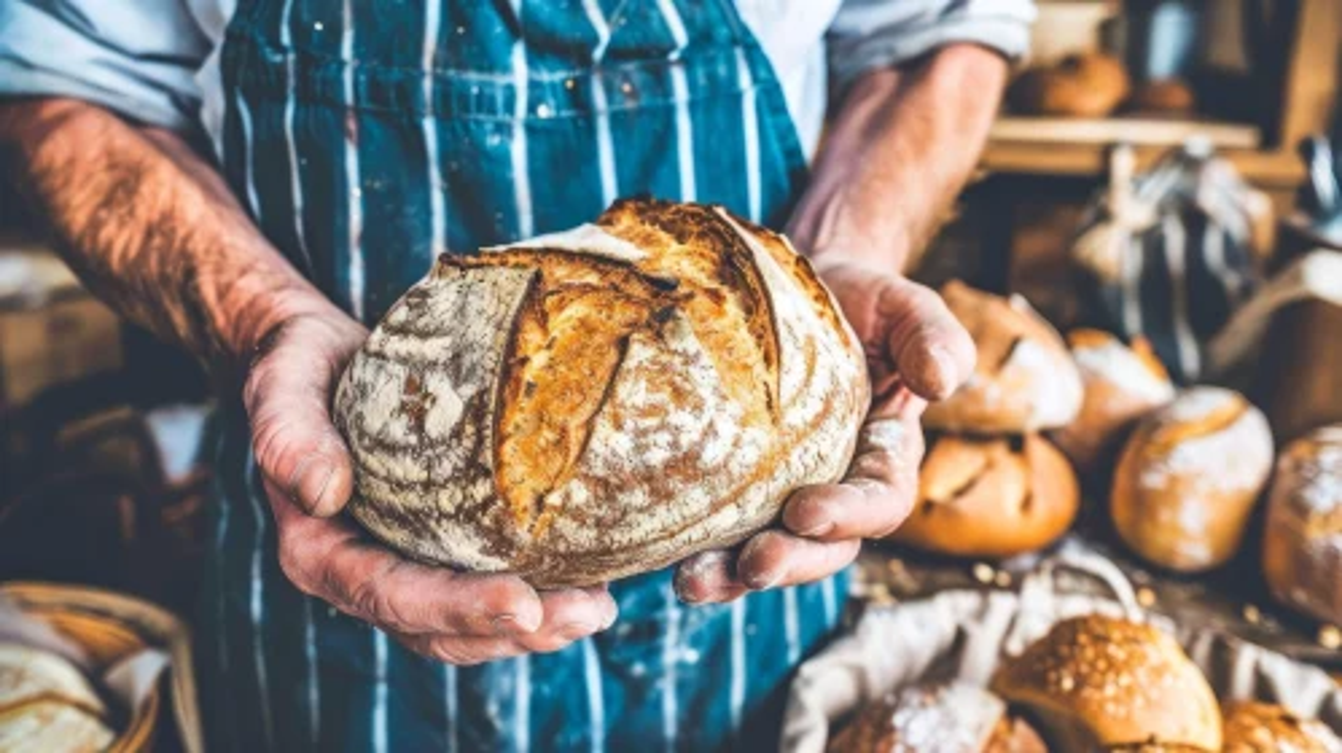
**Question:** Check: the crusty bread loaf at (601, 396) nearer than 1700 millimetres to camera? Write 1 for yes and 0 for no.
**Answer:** 1

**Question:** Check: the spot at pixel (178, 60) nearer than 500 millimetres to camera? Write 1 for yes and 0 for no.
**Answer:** 0

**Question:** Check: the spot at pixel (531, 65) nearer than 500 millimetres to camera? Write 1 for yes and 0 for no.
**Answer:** 0

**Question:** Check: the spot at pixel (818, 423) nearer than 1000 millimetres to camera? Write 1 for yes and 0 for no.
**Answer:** 1

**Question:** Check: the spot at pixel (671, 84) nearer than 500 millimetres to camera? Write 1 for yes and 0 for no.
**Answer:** 0

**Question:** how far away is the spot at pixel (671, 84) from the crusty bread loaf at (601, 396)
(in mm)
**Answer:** Around 221 millimetres, point to point.

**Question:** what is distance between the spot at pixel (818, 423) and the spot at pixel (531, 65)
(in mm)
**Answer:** Close to 253 millimetres.

